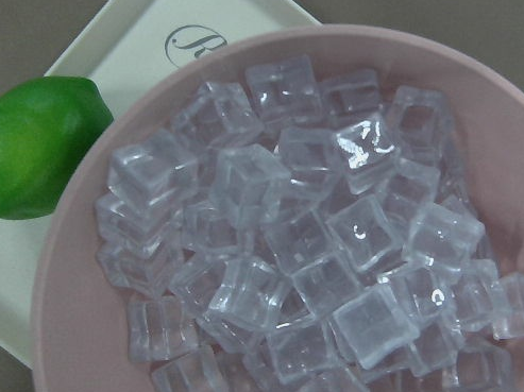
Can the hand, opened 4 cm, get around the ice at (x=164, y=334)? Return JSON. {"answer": true}
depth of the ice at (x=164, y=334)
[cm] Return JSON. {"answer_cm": 20.2}
